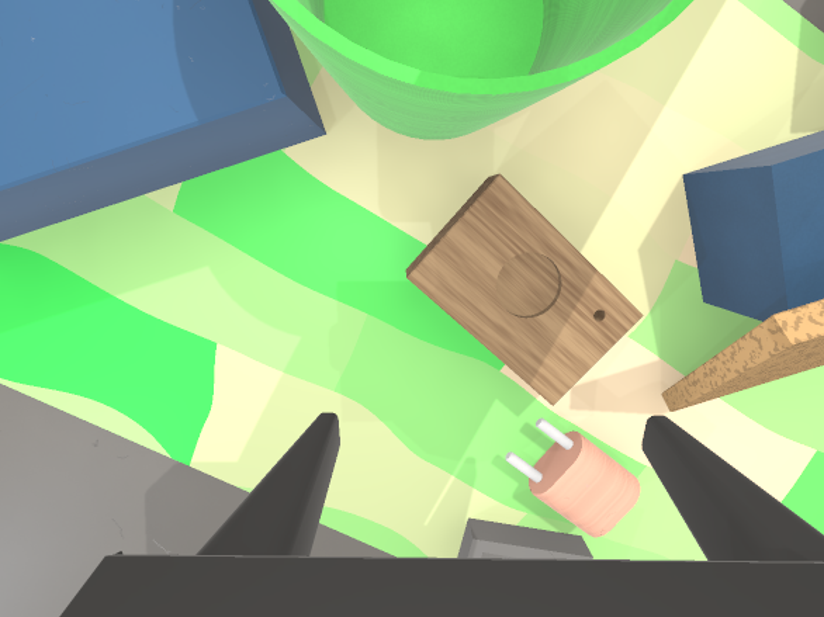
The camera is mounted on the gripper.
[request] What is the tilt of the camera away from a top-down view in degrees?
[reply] About 13 deg
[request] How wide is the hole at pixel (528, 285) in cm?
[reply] About 2.3 cm
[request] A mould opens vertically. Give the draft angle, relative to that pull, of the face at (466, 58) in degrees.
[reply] About 90 deg
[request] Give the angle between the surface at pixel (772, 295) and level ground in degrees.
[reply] About 90 deg
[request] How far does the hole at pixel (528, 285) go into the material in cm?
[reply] About 0.3 cm
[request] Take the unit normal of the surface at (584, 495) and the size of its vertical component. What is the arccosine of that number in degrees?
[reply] About 0 deg
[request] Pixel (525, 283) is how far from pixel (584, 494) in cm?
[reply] About 8.9 cm
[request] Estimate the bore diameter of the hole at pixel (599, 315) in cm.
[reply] About 0.4 cm
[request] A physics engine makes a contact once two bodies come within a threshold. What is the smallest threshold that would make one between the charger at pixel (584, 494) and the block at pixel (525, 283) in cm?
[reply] About 1.0 cm
